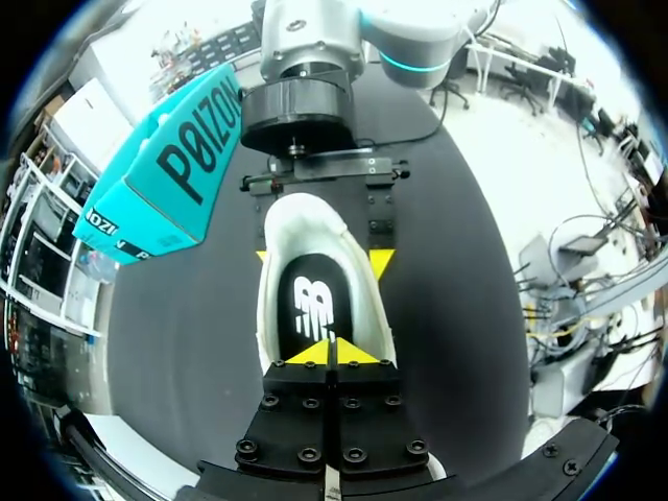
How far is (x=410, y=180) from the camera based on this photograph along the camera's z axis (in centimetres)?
26.1

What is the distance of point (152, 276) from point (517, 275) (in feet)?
3.956

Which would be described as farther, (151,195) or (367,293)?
(151,195)

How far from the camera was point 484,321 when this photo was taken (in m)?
0.176

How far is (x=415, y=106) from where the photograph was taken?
339 mm

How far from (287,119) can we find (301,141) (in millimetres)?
30

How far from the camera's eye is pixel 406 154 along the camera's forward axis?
28.2 cm

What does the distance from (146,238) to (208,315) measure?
161 millimetres

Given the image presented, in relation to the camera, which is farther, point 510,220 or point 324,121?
point 510,220

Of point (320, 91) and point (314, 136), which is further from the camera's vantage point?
point (314, 136)

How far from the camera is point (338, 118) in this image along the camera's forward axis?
97mm

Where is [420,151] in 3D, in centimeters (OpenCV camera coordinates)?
(12.6, -15.3, 28.0)

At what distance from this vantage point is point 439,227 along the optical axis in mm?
227

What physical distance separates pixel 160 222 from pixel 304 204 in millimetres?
227

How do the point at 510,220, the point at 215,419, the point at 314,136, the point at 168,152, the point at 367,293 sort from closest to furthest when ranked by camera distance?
the point at 314,136 → the point at 367,293 → the point at 215,419 → the point at 168,152 → the point at 510,220

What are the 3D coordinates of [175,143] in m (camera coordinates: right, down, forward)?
(-0.217, -0.154, 0.215)

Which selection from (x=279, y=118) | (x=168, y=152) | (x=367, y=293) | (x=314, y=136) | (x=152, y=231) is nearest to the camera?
(x=279, y=118)

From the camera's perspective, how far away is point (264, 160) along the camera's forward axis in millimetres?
331

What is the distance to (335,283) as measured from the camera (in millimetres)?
155

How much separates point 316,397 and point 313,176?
14.7cm

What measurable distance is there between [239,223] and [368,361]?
0.257 m

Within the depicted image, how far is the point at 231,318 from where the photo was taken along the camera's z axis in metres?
0.226

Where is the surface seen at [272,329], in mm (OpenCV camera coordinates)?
(-40, 47, 133)
